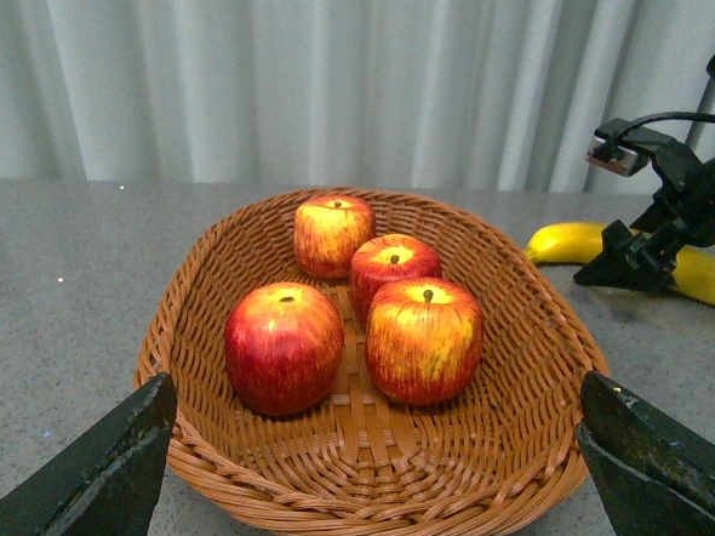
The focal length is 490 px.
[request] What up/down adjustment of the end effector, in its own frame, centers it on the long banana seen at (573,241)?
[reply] 138mm down
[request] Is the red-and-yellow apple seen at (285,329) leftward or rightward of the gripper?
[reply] left
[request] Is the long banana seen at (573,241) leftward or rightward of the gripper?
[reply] right
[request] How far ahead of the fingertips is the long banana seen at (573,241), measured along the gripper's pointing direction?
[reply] around 354mm
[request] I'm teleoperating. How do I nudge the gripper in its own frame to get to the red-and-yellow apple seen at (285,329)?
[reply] 31mm left, 82mm down, 131mm forward
